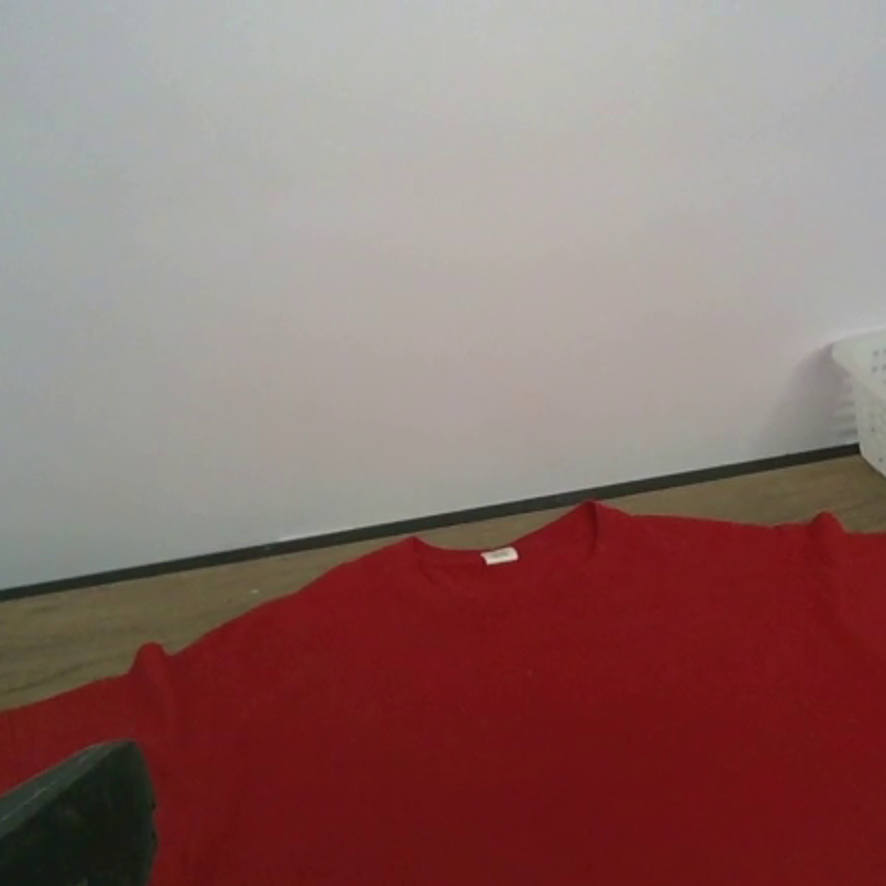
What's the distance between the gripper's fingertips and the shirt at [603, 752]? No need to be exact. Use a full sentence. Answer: The gap between the jaw tips and the shirt at [603, 752] is about 41cm.
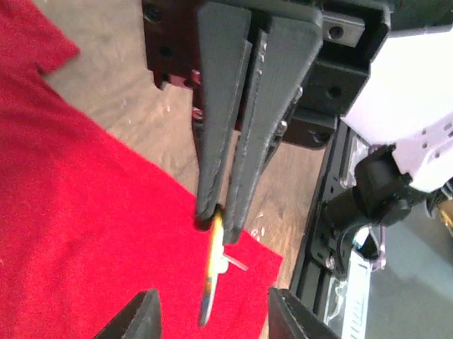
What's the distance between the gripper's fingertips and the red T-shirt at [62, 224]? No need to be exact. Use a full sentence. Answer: The gap between the jaw tips and the red T-shirt at [62, 224] is about 26cm.
